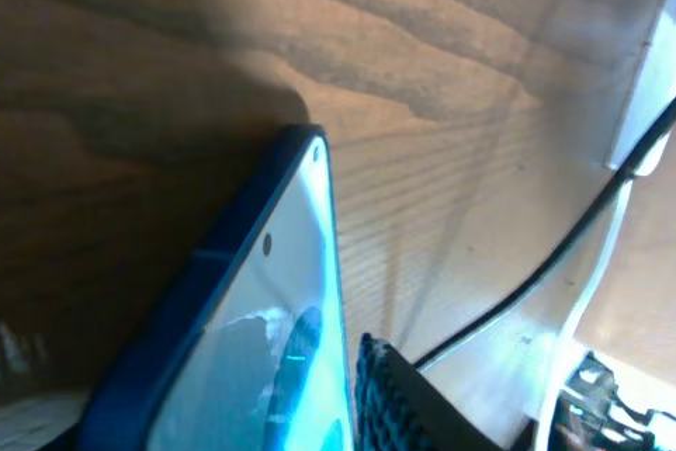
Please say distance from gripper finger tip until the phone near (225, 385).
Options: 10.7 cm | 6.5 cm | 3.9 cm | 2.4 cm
2.4 cm
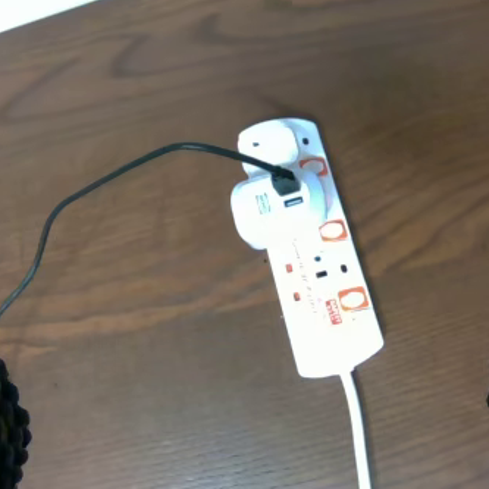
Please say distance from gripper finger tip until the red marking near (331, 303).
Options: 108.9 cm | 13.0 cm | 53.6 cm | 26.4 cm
26.4 cm
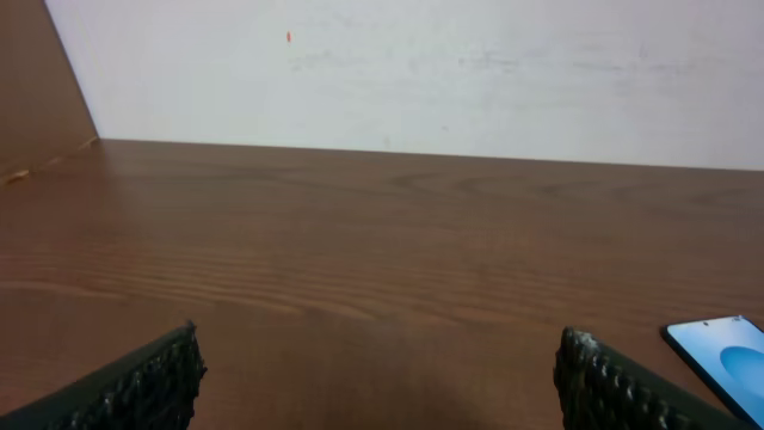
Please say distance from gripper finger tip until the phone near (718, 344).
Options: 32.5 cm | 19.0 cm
32.5 cm
